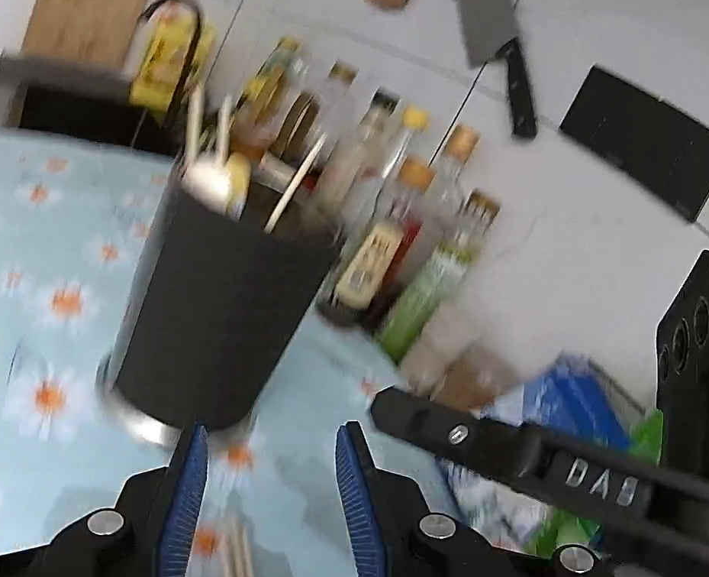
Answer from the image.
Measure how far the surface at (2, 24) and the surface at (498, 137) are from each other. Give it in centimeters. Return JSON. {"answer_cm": 105.6}
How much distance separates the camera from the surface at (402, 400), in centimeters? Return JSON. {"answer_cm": 18.3}
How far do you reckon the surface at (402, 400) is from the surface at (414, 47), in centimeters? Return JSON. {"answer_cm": 57.8}
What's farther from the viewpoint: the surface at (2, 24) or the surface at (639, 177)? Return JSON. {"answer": "surface at (2, 24)"}
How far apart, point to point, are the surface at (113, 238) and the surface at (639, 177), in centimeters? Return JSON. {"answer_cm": 53.3}
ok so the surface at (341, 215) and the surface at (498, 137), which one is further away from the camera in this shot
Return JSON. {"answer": "surface at (341, 215)"}
